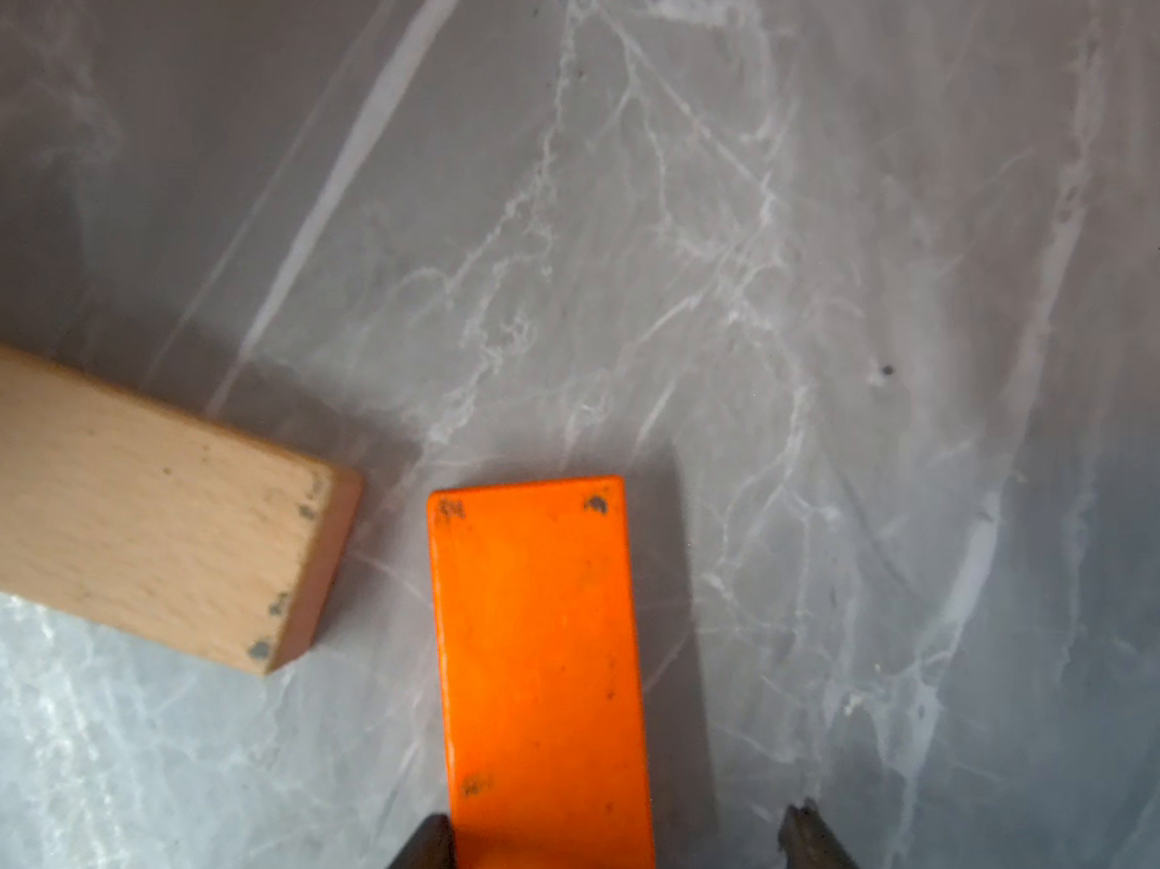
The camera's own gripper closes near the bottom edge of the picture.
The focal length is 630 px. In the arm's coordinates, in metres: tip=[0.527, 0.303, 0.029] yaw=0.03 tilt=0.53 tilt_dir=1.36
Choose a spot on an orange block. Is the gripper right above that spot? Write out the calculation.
Orange block: at (543, 672)
Where the gripper would land: (628, 847)
Offset right in the picture ~ -0.013 m
Offset up in the picture ~ 0.025 m
Picture right, in the arm's axes = (cos(yaw), sin(yaw)) = (cos(0.03), sin(0.03)) = (1.000, 0.030)
Picture up, in the arm's axes = (-sin(yaw), cos(yaw)) = (-0.030, 1.000)
Move = offset right * picture right + offset up * picture up = -0.013 * (1.000, 0.030) + 0.025 * (-0.030, 1.000) = (-0.014, 0.025) m
Target = tip + move = (0.527, 0.303) + (-0.014, 0.025) = (0.513, 0.328) m
Distance to move = sqrt((-0.014)**2 + 0.025**2) = 0.029 m
Lined up (within 0.02 m)? 0.029 >= 0.02, so no
